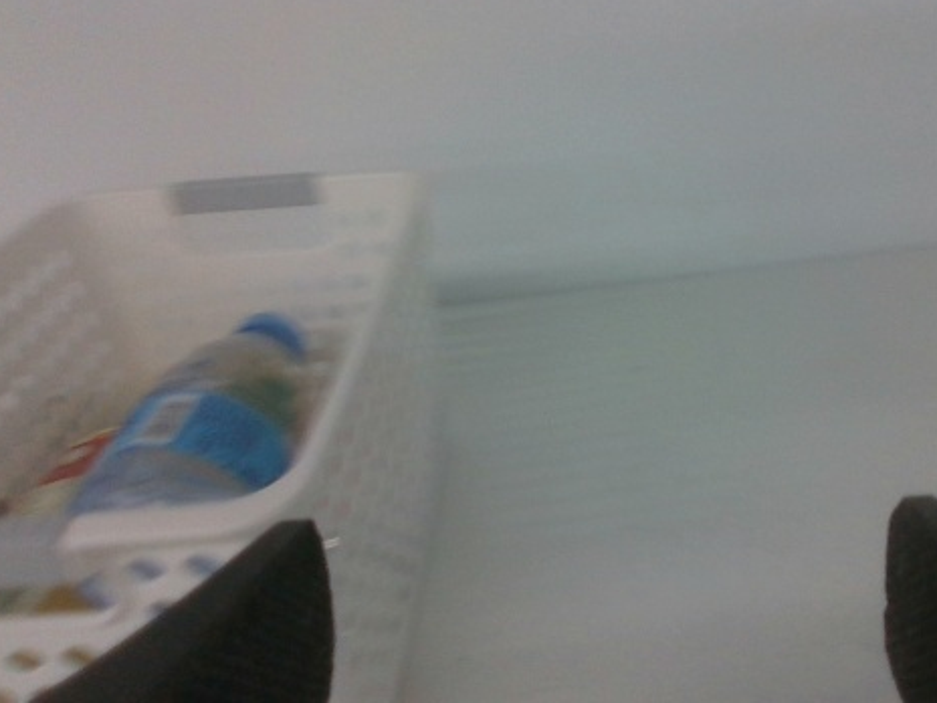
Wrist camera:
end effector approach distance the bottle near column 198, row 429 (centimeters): 20.5
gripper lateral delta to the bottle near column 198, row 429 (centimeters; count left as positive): 14.7
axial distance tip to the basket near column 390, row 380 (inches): 8.5
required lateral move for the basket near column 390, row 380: left
